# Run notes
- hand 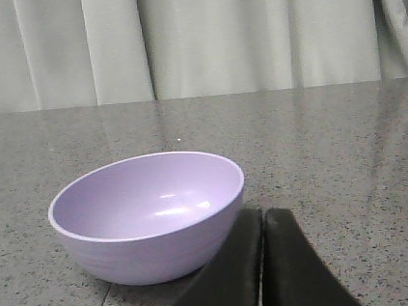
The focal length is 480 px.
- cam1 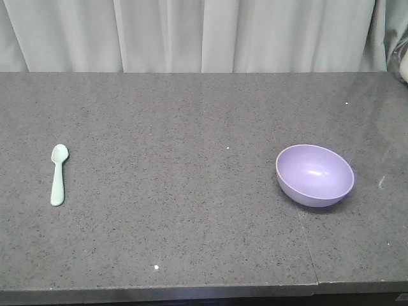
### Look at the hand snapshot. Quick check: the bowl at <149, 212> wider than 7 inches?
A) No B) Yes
A

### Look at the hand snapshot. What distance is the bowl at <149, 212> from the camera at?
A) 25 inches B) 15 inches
B

